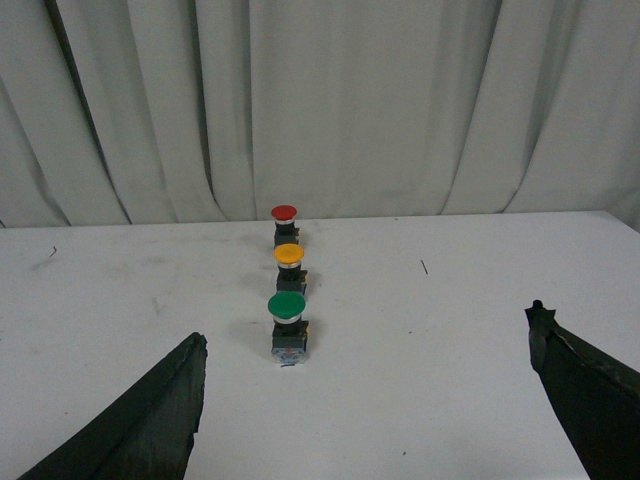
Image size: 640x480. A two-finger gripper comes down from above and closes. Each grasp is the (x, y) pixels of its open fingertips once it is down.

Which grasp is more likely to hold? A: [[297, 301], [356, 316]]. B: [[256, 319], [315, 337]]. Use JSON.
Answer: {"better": "B", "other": "misses"}

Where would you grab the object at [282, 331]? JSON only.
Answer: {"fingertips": [[260, 325], [316, 324]]}

